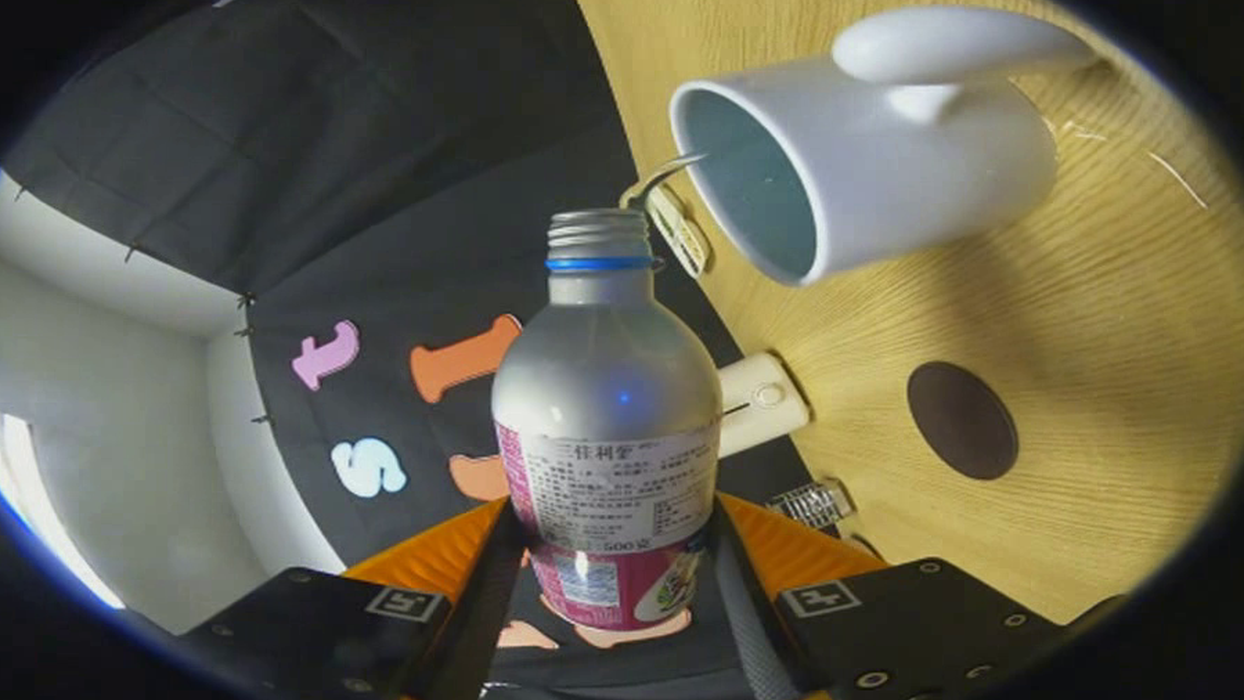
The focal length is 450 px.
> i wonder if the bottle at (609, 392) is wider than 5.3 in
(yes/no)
no
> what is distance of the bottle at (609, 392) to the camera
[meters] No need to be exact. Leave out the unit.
0.10
